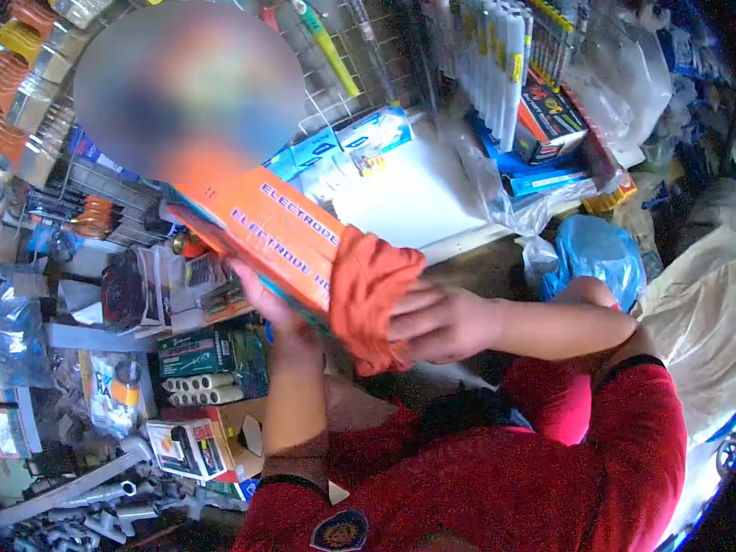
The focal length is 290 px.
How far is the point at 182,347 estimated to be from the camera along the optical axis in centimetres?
65.2

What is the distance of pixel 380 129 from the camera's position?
1.682 feet

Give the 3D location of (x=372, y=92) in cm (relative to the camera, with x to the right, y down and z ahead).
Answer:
(1.6, -36.7, 48.5)

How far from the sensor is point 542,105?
377mm

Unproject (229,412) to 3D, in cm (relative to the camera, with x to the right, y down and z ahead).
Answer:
(-34.0, 34.8, 59.2)

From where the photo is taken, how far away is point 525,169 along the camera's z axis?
429 mm

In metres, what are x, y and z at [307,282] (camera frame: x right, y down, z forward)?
(-0.055, 0.006, 0.254)

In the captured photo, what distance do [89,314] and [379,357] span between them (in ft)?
2.80

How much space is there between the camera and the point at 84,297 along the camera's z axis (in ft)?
1.68

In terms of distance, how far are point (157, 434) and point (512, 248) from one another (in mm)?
1197

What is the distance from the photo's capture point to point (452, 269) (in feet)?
2.96

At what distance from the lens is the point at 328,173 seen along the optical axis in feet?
1.76

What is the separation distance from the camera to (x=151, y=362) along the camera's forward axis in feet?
2.21

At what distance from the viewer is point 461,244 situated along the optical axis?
31.92 inches

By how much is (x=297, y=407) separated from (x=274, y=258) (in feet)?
0.73
